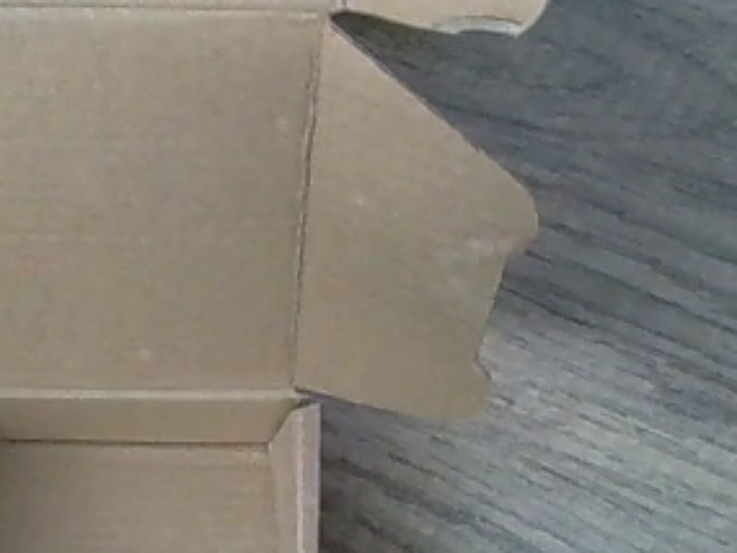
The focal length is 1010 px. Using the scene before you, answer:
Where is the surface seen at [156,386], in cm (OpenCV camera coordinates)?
(-5.0, 2.6, 23.3)

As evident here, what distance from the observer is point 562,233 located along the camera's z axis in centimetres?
30.2

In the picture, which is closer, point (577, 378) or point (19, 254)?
point (19, 254)

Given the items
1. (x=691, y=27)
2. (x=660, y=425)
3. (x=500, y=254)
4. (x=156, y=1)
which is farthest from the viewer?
(x=691, y=27)

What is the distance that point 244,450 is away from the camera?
0.974 feet

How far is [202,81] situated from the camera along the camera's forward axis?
180 millimetres

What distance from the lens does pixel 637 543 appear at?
0.268 m

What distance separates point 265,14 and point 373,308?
0.217 feet

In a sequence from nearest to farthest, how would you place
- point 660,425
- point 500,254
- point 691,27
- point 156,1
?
point 156,1, point 500,254, point 660,425, point 691,27

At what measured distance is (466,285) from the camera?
0.196m

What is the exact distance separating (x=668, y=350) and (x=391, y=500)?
0.283 ft

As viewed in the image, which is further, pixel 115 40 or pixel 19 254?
pixel 19 254

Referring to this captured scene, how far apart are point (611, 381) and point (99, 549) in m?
0.153

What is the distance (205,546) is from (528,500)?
9.3cm

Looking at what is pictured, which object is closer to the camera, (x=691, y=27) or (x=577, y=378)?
(x=577, y=378)

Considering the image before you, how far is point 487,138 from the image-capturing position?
1.045ft

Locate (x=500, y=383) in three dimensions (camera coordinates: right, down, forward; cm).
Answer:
(3.7, 3.1, 29.2)

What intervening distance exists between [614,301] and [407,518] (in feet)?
0.275

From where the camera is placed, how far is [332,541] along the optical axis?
291 millimetres

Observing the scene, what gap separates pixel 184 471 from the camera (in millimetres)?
297

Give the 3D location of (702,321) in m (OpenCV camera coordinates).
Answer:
(0.089, 0.012, 0.282)

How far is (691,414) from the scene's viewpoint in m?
0.275
